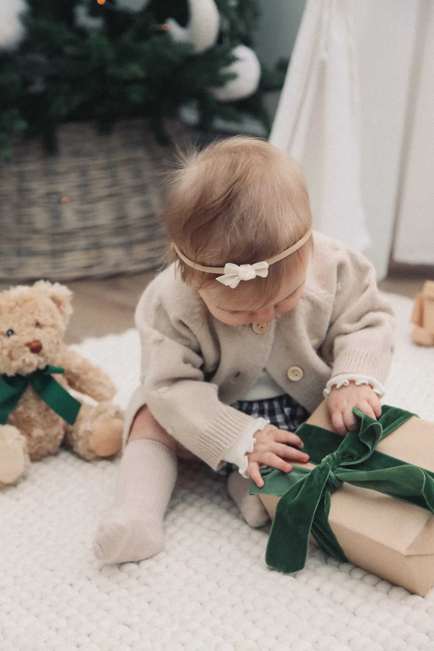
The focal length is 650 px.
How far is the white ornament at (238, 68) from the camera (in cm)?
158.9
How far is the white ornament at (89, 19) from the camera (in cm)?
204.1
